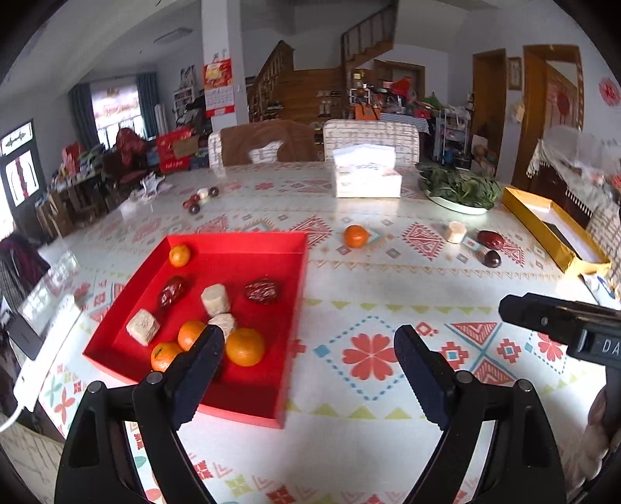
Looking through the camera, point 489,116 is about 233.8 centimeters away.
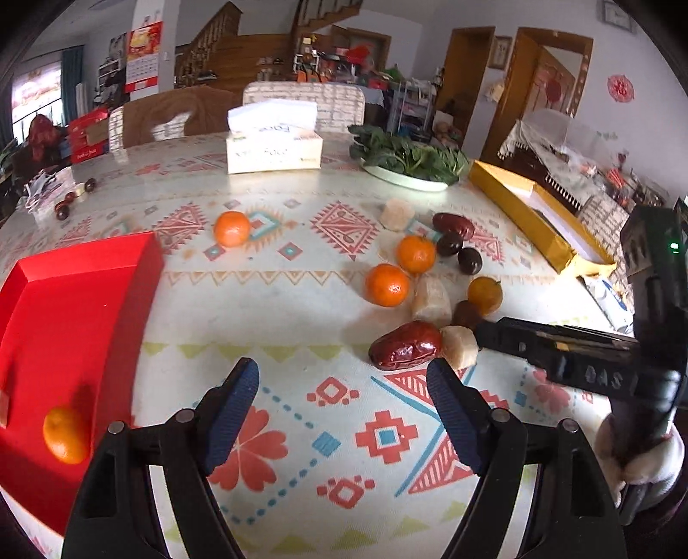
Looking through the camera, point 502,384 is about 16.7 centimeters away.
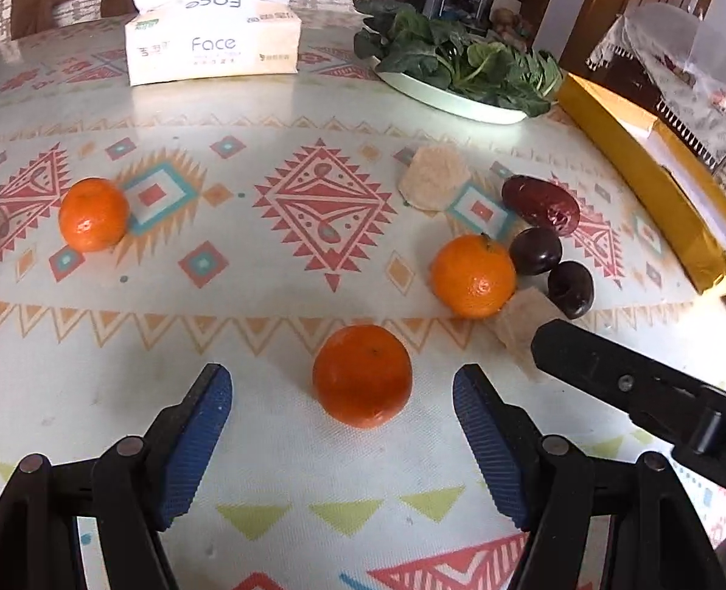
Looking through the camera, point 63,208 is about 12.0 centimeters away.
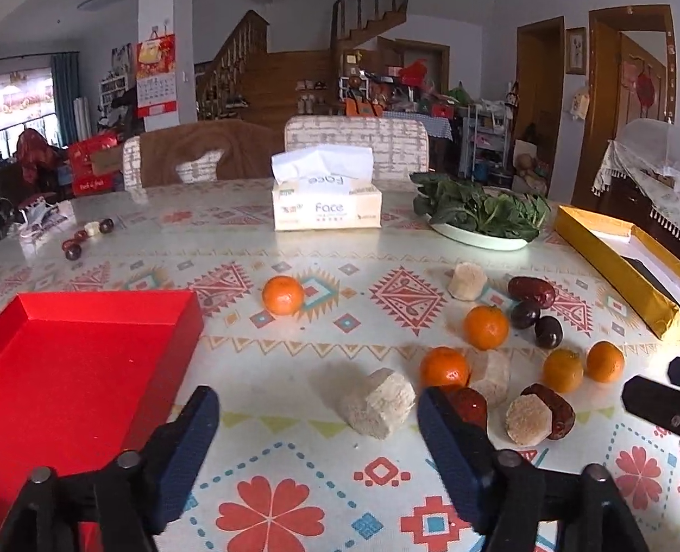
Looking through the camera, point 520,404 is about 16.7 centimeters away.
